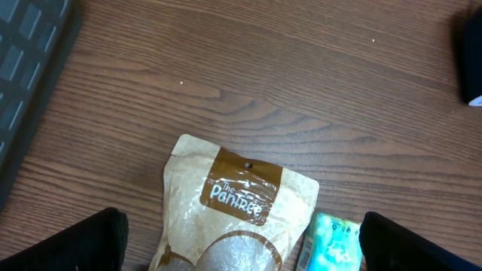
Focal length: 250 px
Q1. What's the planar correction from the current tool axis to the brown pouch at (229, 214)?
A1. Left 1.1 centimetres, down 9.3 centimetres.

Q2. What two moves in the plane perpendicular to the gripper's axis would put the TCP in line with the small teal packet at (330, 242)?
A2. Right 8.5 centimetres, down 12.0 centimetres.

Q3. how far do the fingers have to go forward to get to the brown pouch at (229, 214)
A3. 10.0 centimetres.

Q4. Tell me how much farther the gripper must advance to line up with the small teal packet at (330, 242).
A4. 9.2 centimetres.

